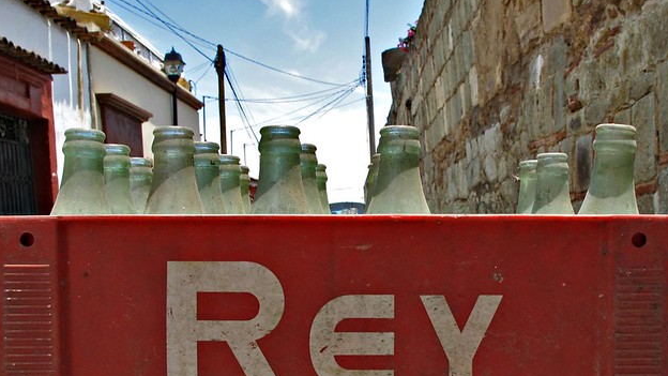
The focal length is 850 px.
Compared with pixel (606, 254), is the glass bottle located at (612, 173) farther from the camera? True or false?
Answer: True
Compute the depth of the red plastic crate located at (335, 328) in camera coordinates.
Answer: 518 mm
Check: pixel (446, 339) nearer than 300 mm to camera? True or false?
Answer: False
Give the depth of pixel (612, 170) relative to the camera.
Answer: 593 mm
